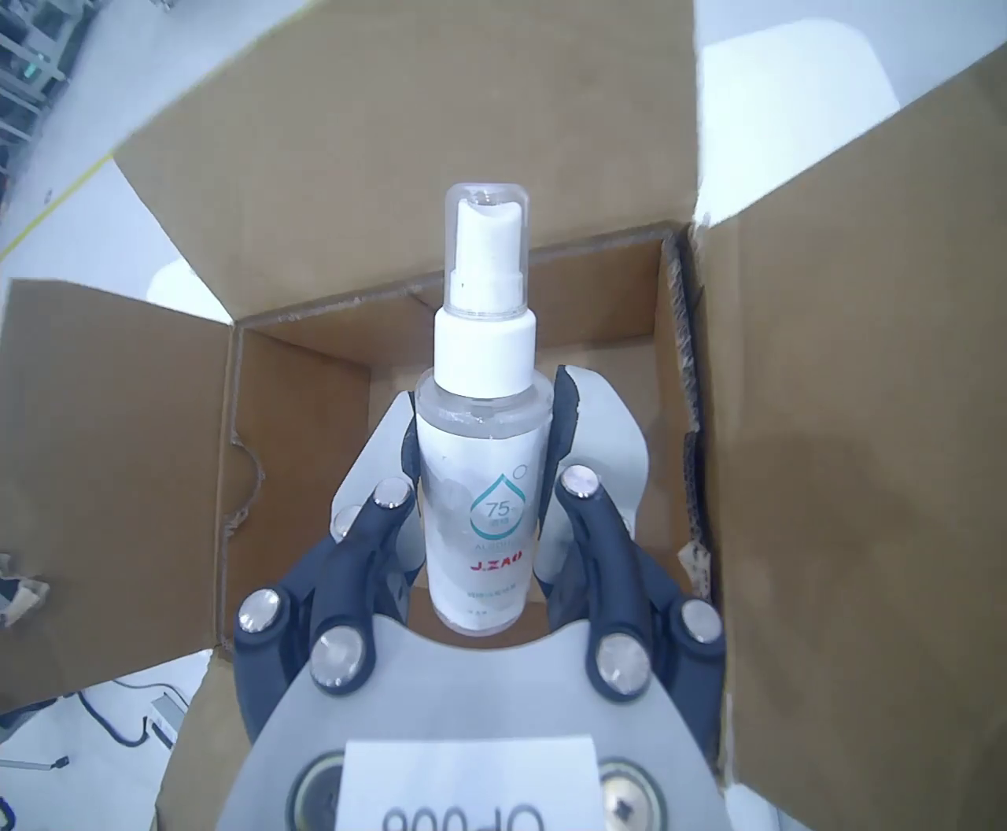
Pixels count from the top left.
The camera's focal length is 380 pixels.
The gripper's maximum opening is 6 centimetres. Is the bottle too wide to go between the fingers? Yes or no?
no

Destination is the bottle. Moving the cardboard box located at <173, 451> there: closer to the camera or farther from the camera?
closer

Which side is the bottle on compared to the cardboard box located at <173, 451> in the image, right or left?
right

